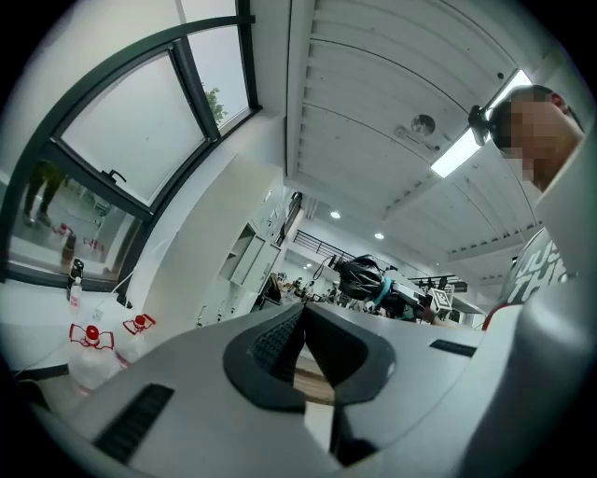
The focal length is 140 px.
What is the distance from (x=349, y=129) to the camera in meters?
1.379

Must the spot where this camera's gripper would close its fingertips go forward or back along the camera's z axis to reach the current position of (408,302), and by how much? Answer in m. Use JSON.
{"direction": "forward", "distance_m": 0.185}

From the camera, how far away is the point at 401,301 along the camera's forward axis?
0.998ft

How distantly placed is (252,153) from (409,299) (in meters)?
1.547

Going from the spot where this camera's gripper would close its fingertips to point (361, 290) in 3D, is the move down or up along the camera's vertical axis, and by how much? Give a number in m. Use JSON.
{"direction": "down", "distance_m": 0.085}

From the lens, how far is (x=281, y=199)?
1346 mm

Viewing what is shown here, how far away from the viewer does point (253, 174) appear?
0.968m

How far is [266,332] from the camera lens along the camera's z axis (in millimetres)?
66

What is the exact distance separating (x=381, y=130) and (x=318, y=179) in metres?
1.373

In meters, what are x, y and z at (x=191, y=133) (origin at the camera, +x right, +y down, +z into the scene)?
(-0.843, -0.810, 0.794)

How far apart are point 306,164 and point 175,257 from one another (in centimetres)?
222.2

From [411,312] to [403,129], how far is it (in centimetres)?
170.6

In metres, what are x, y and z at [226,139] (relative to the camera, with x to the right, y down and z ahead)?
(-0.675, -0.903, 1.063)

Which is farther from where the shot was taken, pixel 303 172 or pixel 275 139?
pixel 303 172

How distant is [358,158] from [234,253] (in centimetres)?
189.2

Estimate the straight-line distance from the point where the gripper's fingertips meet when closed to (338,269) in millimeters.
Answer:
293

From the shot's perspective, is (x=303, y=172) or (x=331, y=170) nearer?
(x=331, y=170)

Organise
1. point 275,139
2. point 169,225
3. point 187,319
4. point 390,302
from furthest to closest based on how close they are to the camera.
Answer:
point 275,139, point 169,225, point 187,319, point 390,302

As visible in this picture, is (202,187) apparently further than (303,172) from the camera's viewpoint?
No

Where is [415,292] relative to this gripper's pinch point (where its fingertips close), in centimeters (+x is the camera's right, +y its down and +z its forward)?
(30.2, 9.5, 18.9)

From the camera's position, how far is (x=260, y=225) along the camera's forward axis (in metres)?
1.146

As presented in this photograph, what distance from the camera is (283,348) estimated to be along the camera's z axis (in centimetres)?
7.6

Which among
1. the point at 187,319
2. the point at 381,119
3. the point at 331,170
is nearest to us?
the point at 187,319

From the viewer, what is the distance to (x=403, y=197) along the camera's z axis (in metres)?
1.855

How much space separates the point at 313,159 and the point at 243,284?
6.606ft

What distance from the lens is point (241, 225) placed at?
85.5 cm

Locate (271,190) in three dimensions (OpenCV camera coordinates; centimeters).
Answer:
(-20.8, -35.2, 103.1)
